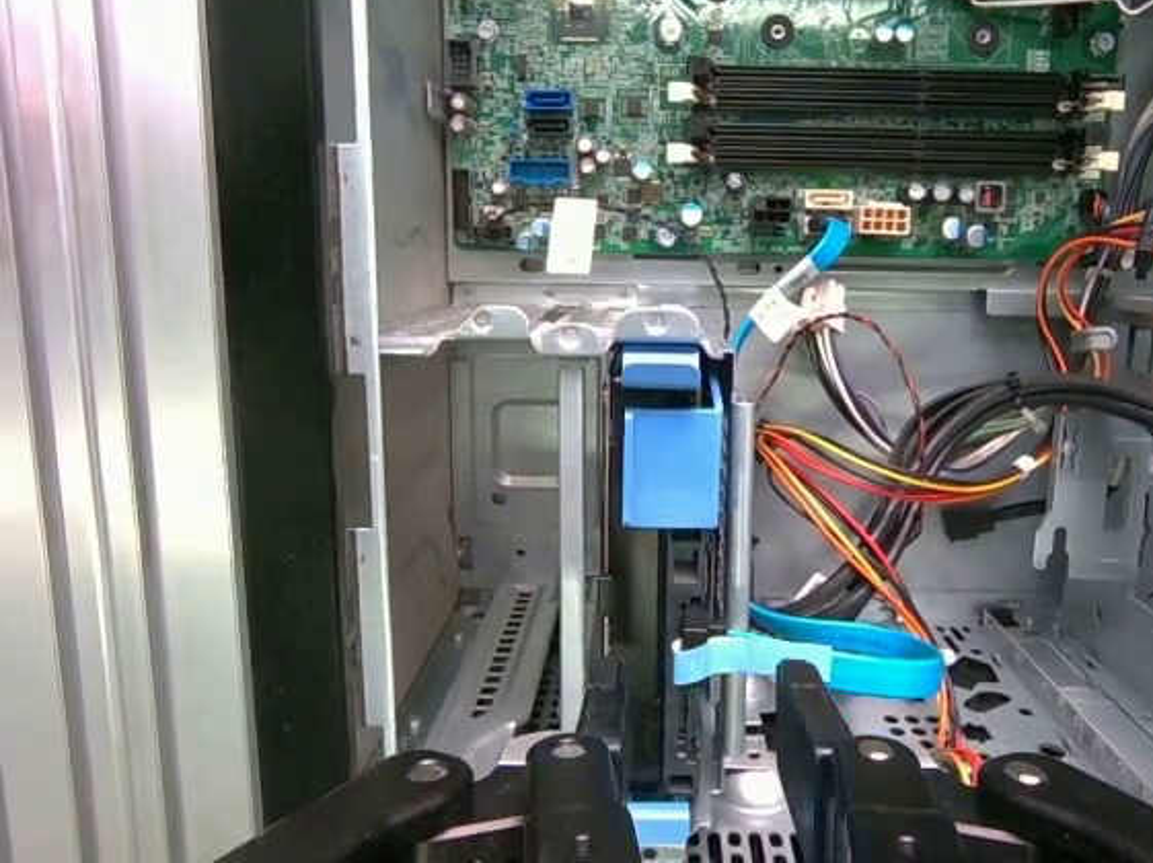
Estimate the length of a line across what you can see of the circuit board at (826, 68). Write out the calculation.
Real size: about 24.0 cm
Opposite edges: (449, 68), (1112, 68)
Apparent size = 1112 - 449 = 663 px
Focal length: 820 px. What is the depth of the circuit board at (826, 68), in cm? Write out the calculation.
Distance = focal length * real size / apparent size = 820 * 24.0 / 663 = 29.7 cm
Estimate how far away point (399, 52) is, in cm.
24.9
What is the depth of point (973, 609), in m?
0.344
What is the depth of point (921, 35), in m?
0.293
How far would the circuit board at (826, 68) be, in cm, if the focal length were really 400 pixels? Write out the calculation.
Distance = focal length * real size / apparent size = 400 * 24.0 / 663 = 14.5 cm
